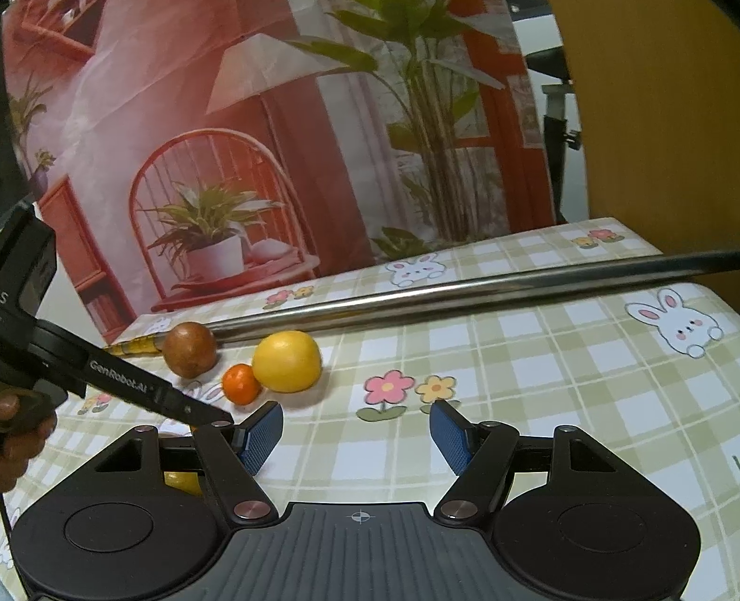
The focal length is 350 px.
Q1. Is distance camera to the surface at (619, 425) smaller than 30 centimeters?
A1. yes

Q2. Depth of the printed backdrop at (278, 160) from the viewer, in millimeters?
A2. 626 millimeters

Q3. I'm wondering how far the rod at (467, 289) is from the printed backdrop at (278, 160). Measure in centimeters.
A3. 47.8 centimeters

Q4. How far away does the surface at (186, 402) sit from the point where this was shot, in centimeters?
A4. 18.3 centimeters

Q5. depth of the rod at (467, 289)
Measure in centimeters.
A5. 32.7 centimeters

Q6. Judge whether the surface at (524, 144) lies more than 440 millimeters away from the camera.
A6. yes

